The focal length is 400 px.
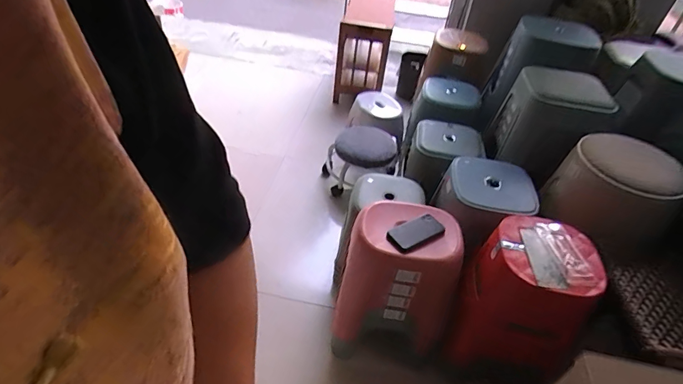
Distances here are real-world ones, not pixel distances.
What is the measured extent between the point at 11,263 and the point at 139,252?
4.4 centimetres

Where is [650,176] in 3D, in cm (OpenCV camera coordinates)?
(87.3, -4.4, 114.1)

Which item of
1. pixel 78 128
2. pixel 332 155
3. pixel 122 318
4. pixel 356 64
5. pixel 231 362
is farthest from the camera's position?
pixel 356 64

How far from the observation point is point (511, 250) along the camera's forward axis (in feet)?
3.506

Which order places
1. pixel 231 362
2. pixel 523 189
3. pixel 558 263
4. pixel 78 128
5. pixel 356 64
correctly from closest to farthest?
pixel 78 128 → pixel 231 362 → pixel 558 263 → pixel 523 189 → pixel 356 64

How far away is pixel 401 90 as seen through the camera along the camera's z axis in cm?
264.0

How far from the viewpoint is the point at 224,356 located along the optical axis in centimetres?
32.3

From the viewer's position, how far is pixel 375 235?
1.051 m

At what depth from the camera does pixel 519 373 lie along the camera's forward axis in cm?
105.2

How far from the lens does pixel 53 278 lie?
6.25 inches

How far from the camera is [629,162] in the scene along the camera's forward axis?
3.883 feet

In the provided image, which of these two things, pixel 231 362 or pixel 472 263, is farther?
pixel 472 263

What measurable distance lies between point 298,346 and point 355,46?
5.697ft

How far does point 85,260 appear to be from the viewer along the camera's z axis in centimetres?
16.7

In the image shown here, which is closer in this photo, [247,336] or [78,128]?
[78,128]

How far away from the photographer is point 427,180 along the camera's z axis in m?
1.626

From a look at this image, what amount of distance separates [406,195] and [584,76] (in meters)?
0.812

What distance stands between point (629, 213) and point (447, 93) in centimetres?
86.7

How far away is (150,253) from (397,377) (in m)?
1.215

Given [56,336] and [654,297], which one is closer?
[56,336]

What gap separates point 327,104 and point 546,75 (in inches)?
56.42

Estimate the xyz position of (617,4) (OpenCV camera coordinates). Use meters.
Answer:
(1.158, -0.788, 1.696)

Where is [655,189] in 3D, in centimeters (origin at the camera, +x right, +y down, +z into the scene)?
(87.3, -0.8, 112.2)
